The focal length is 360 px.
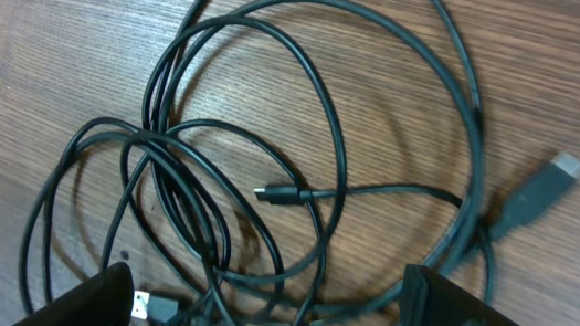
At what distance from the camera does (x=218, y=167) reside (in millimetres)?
170

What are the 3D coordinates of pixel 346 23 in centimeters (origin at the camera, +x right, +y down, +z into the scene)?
(2.5, -6.2, 15.7)

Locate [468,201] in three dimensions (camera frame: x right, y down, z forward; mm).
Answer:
(68, 15, 139)

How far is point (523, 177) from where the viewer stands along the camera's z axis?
141mm

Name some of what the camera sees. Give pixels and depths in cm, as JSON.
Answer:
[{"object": "larger flat plug", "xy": [541, 187], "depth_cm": 13.5}, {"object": "small plug", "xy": [276, 195], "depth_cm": 15.8}]

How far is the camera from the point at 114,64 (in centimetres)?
18.6

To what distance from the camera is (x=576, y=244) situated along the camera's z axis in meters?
0.14

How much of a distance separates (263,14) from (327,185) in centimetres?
8.5

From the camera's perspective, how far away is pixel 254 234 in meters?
0.17

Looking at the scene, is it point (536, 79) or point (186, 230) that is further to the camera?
point (186, 230)

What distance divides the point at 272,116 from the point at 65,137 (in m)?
0.12

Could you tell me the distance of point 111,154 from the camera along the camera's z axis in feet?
0.61

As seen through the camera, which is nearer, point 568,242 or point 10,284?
point 568,242

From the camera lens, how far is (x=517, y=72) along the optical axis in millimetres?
142

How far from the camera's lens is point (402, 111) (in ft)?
0.50

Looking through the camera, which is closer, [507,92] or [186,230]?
[507,92]

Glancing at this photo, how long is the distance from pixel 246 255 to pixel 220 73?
8.7cm

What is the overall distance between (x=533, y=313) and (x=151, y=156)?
167 mm
